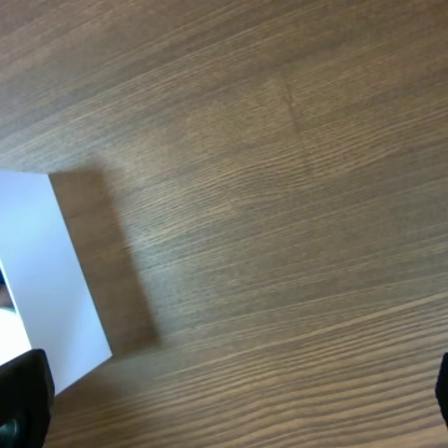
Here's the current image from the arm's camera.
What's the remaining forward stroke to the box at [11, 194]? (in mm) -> 243mm
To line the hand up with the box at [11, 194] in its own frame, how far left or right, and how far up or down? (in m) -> left: 0.206m and down: 0.047m
